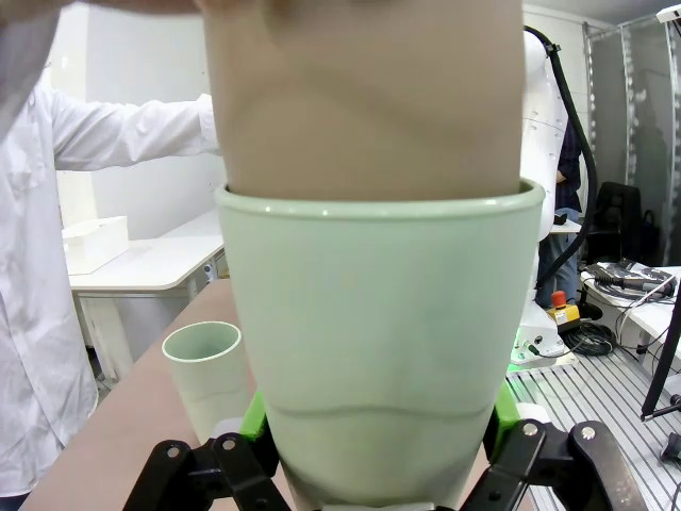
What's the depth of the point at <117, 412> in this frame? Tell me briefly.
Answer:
Estimated at 0.495 meters.
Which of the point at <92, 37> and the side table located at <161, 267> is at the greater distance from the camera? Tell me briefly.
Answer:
My answer is the point at <92, 37>.
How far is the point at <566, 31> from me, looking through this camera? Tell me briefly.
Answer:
Approximately 3.088 meters.
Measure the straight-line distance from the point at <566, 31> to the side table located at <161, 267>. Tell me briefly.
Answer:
It's about 4.336 meters.
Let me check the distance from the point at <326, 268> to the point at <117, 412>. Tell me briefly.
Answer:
Close to 0.596 meters.
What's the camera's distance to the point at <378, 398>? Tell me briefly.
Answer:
Roughly 0.074 meters from the viewpoint.
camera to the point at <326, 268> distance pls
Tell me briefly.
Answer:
0.063 meters.
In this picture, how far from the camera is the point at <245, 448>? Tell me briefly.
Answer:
Maybe 0.093 meters.
